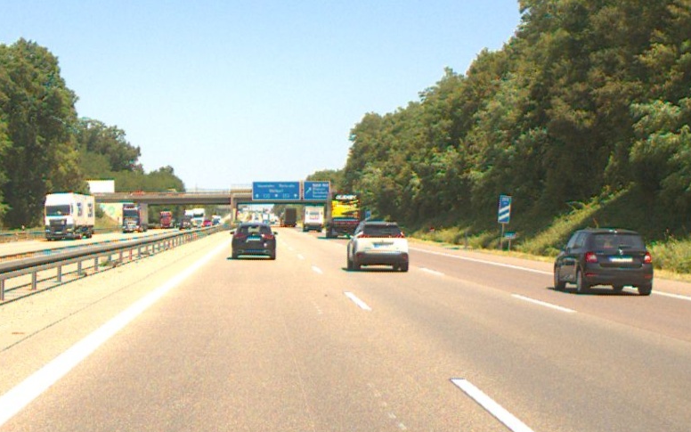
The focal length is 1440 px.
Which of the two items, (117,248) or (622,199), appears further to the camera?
(622,199)

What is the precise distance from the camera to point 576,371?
50.4ft

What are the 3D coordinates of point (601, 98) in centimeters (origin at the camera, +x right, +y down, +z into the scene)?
(1415, -618, 8019)

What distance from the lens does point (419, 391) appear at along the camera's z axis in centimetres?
1324

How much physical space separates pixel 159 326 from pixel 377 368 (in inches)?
239

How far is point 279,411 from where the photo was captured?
11763 mm

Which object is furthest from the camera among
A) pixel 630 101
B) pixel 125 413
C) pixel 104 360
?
pixel 630 101

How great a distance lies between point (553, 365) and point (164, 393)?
4971 mm

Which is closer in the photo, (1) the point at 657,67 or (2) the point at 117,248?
(2) the point at 117,248

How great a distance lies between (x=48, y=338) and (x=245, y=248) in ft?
122

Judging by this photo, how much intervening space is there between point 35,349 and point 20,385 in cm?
364

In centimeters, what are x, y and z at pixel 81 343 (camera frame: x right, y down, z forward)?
(-324, 149, 1749)

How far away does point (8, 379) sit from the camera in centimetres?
1365

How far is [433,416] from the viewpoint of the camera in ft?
37.8

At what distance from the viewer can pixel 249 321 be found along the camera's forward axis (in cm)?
2178

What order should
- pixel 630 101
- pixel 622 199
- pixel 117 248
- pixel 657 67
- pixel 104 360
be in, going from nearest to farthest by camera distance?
1. pixel 104 360
2. pixel 117 248
3. pixel 657 67
4. pixel 630 101
5. pixel 622 199

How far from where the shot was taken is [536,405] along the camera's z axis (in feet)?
40.4

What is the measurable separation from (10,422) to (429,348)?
7819 mm

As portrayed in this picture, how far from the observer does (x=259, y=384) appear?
13.6 m

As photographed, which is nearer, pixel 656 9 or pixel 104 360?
pixel 104 360

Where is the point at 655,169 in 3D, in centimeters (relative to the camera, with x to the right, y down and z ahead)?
(1373, -195, 6426)

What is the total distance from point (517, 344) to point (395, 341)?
1.62 m

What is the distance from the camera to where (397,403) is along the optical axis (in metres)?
12.4
